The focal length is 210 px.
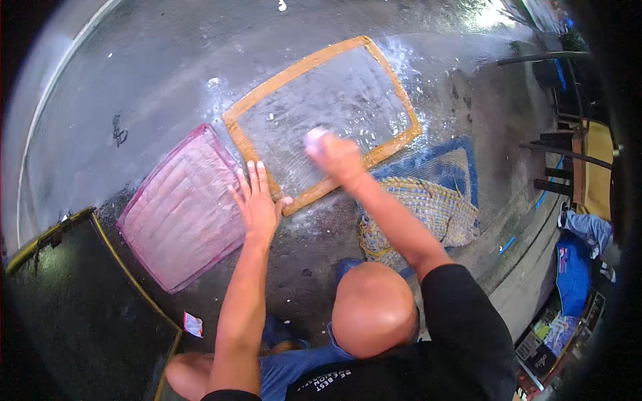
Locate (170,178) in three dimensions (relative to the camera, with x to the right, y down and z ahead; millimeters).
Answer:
(-387, -52, 465)

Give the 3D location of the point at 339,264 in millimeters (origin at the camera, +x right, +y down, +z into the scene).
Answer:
(85, 202, 605)

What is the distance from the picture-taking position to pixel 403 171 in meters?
0.542

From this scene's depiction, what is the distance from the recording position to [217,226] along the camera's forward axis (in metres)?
0.523

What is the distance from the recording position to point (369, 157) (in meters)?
0.519

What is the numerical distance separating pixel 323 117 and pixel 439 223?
0.483 metres

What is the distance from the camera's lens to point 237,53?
0.428 meters

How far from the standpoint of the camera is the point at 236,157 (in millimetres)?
486

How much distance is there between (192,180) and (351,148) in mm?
409

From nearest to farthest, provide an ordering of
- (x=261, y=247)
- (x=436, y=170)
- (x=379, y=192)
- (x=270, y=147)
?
(x=261, y=247)
(x=379, y=192)
(x=270, y=147)
(x=436, y=170)

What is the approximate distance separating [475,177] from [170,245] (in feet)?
3.515

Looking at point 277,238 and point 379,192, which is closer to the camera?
point 379,192

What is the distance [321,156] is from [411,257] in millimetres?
283

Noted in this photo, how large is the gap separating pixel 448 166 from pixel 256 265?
62.6 cm

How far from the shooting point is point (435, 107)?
509 millimetres

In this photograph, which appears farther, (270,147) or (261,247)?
(270,147)

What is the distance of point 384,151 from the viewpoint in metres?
0.518

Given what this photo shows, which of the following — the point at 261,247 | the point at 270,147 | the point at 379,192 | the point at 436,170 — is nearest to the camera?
the point at 261,247

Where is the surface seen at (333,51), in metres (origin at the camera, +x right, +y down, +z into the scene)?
(0.056, -0.386, 0.438)

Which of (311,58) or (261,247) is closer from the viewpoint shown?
(261,247)

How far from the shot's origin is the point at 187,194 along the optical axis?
0.487 metres

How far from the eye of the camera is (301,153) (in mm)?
497

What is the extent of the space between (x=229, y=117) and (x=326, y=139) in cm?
24.5
